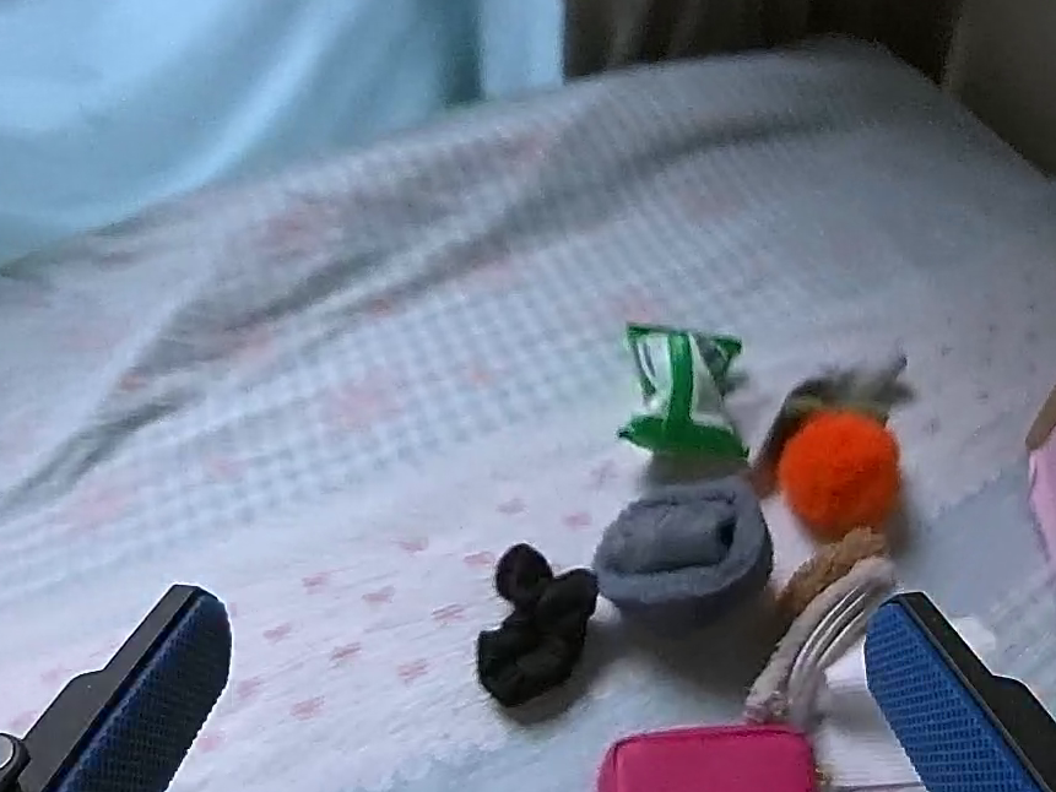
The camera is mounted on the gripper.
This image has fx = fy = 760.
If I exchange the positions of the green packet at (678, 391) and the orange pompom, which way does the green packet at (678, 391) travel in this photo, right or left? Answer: right
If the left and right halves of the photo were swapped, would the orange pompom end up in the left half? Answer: yes
